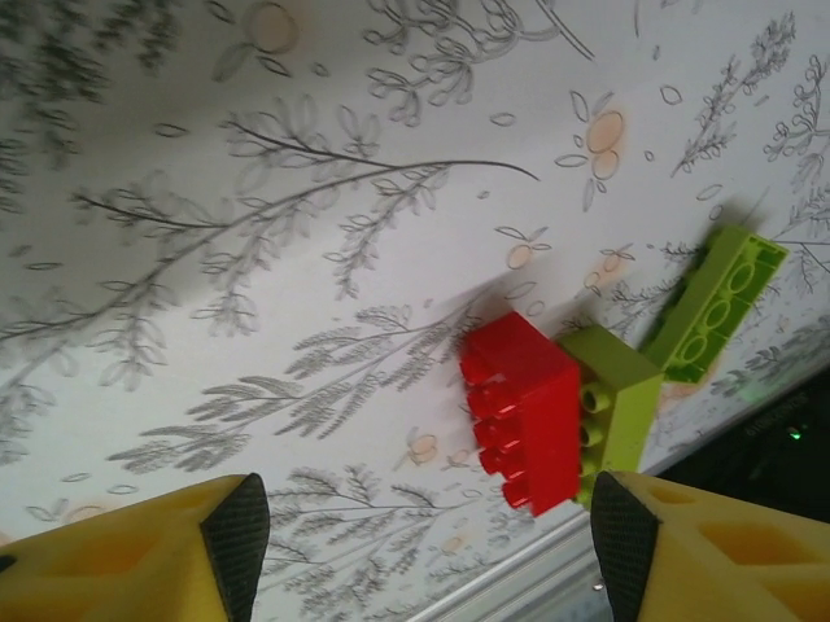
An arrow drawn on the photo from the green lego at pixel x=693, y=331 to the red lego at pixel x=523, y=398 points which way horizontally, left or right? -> left
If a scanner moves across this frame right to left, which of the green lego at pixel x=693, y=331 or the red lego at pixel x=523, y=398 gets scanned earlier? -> the green lego
